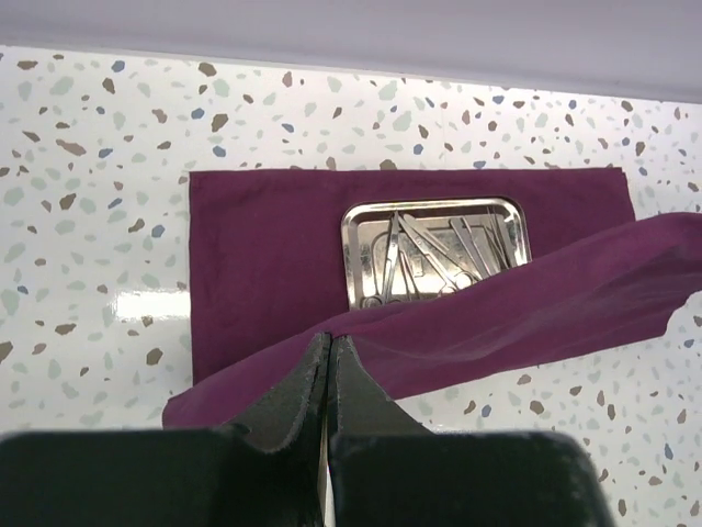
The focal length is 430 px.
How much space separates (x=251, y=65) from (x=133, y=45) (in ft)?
0.435

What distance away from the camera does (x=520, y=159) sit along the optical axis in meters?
0.583

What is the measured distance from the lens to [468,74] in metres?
0.578

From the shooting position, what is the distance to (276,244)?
49.1 centimetres

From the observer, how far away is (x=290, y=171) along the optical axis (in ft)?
1.660

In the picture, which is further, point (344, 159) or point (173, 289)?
point (344, 159)

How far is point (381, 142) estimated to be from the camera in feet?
1.772

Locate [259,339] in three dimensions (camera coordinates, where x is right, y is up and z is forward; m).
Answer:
(-0.109, -0.080, 0.473)

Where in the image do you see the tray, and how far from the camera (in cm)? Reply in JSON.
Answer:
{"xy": [433, 250], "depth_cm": 53.3}

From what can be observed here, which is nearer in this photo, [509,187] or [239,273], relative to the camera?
[239,273]

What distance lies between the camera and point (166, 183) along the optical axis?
0.474 metres

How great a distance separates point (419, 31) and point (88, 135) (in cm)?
39.0

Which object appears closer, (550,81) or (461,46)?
(461,46)

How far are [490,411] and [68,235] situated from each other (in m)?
0.518

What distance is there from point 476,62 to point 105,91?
0.453 metres

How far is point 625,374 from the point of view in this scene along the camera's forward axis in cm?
57.5

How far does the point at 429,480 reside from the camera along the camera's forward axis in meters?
0.031

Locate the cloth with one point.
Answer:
(528,307)

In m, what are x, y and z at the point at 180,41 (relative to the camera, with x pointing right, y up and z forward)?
(-0.206, 0.261, 0.489)
